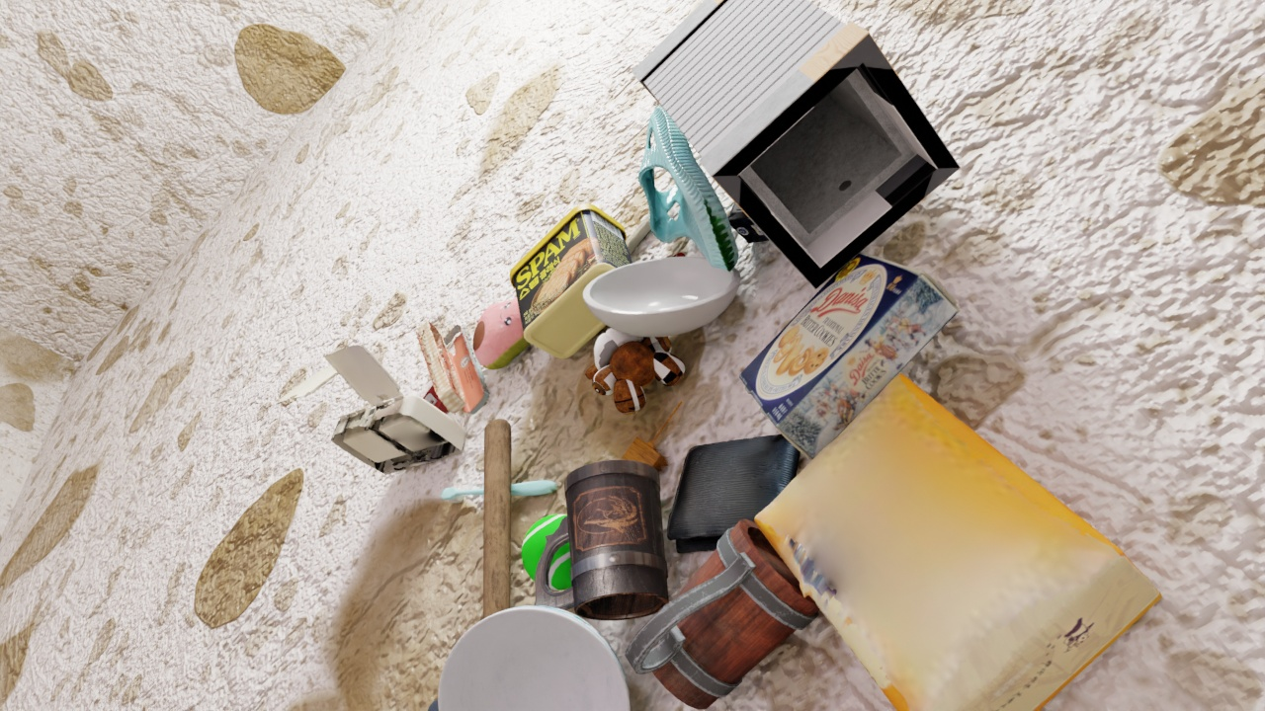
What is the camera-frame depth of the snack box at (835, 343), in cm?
67.7
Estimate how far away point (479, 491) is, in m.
0.94
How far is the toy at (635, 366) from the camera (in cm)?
88.1
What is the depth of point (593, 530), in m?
0.69
